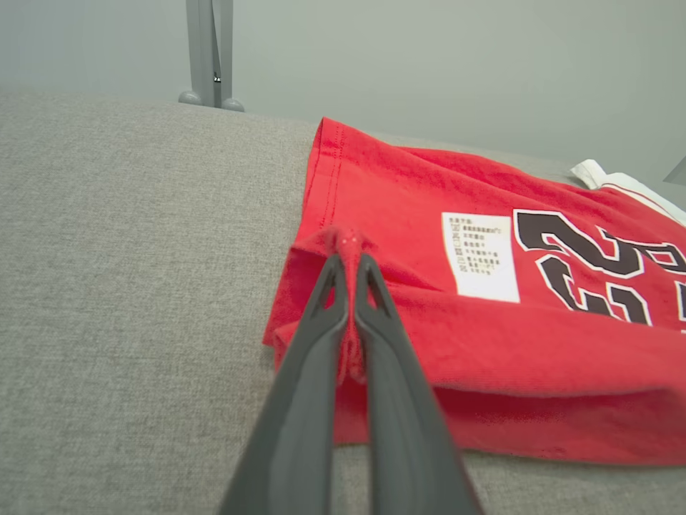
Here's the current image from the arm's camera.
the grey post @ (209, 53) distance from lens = 50 cm
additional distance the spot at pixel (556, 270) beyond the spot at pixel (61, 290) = 6 cm
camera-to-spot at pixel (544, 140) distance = 65 cm
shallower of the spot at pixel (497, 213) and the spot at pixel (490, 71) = the spot at pixel (497, 213)
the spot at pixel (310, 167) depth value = 24 cm
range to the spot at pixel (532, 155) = 67 cm
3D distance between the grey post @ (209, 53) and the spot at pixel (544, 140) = 61 cm
